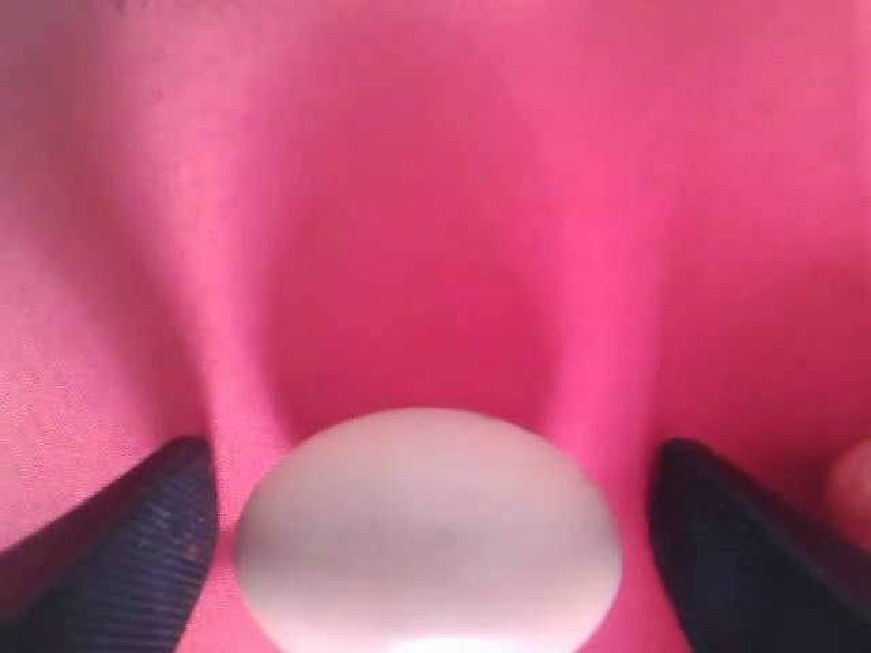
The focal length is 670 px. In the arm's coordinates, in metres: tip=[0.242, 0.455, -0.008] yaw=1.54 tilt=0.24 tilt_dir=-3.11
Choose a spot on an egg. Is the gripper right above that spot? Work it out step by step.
Egg: pixel (429, 532)
Where the gripper would land: (441, 486)
Error right in the picture ≈ -0.001 m
Error up in the picture ≈ 0.006 m, after correcting for the viewing angle (in raw pixels, the point is below the landing spot)
Picture right, in the arm's axes = (cos(yaw), sin(yaw)) = (cos(1.54), sin(1.54)) = (0.031, 1.000)
Picture up, in the arm's axes = (-sin(yaw), cos(yaw)) = (-1.000, 0.031)
Move = error right × picture right + error up × picture up = -0.001 × (0.031, 1.000) + 0.006 × (-1.000, 0.031) = (-0.006, -0.001) m
Target = tip + move = (0.242, 0.455) + (-0.006, -0.001) = (0.236, 0.454) m
Length of the move = √((-0.006)² + (-0.001)²) = 0.006 m
Lined up (within 0.02 m)? 0.006 < 0.02, so yes
